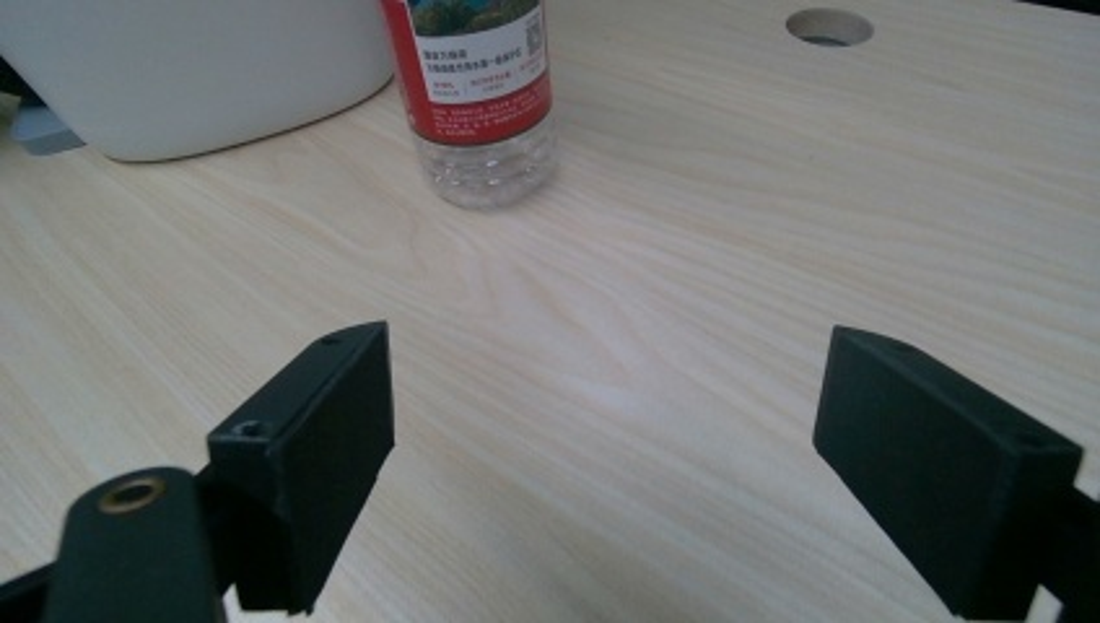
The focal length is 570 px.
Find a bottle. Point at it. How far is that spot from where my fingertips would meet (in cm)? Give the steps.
Where the fingertips would meet: at (593, 344), depth ≈ 11.2 cm
Bottle: at (468, 42), depth ≈ 19.2 cm
Forward = object depth − fingertip depth = 19.2 − 11.2 = 8.0 cm
Right of the fingertips ≈ -3.6 cm
Down from the fingertips ≈ -9.8 cm
Total distance = √(forward² + right² + down²) = √(8.0² + (-3.6)² + (-9.8)²) = 13.2 cm
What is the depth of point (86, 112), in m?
0.27
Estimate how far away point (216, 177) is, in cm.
28.2
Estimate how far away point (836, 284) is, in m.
0.21
